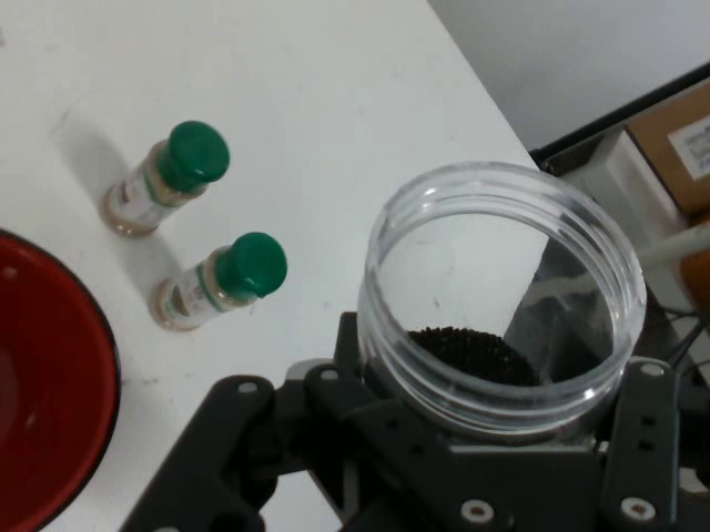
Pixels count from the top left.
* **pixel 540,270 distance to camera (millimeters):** 186
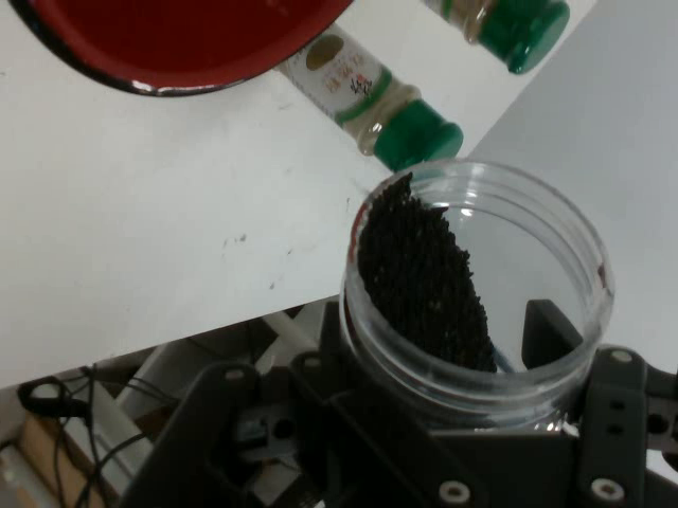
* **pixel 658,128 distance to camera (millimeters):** 989
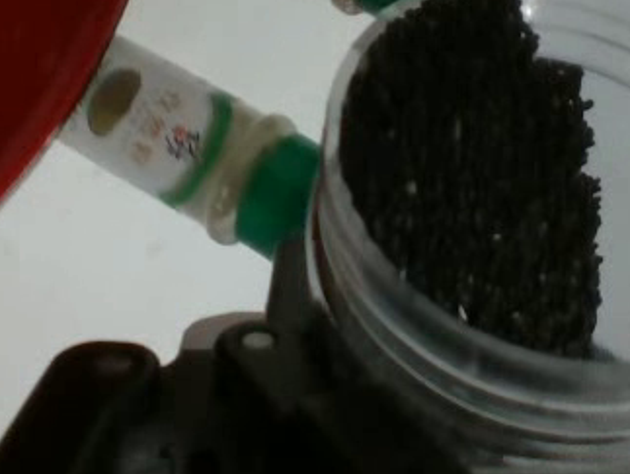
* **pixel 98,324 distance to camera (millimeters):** 445
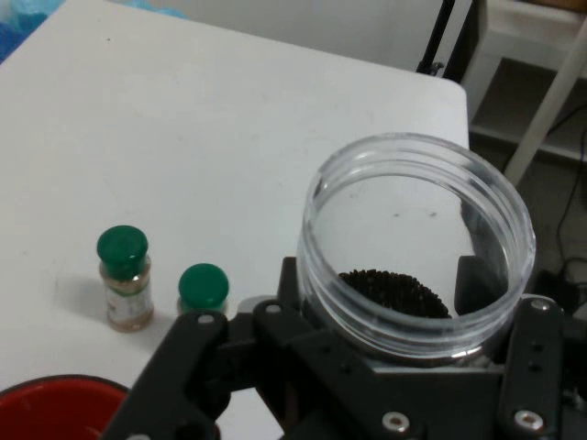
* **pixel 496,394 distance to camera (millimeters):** 111
